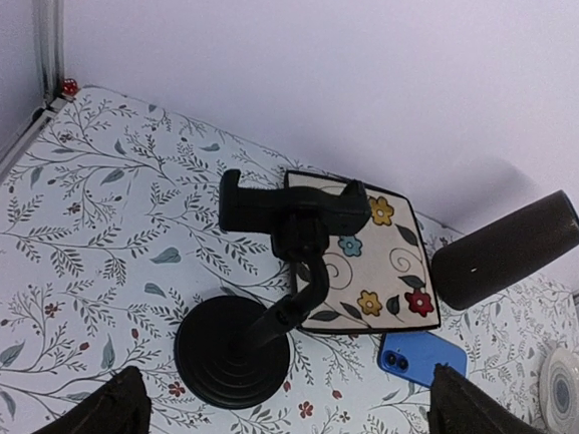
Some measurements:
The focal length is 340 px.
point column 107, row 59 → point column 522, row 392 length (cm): 80.0
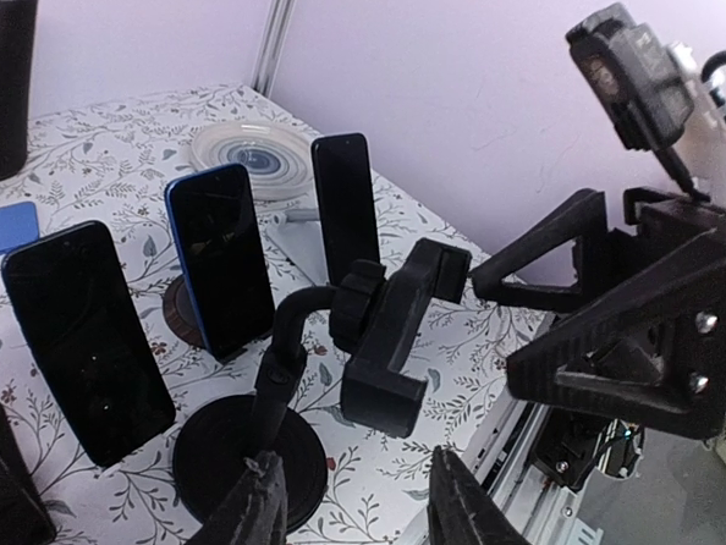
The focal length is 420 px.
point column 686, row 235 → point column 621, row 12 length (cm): 8.0
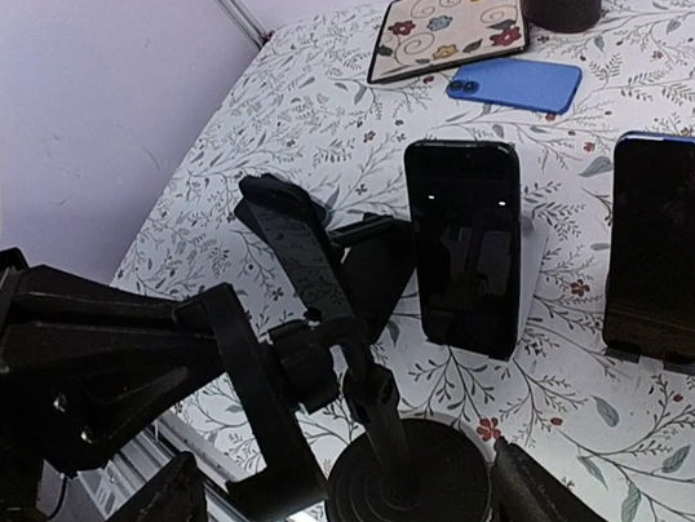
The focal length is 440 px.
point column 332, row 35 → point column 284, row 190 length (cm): 54.0
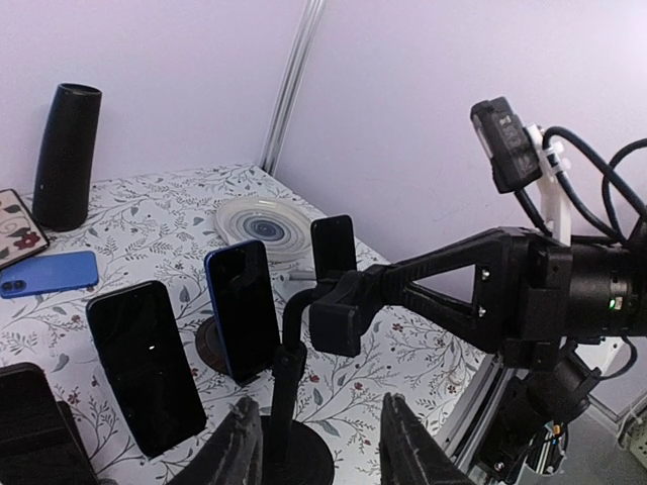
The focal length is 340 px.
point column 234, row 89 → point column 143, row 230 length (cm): 38.8
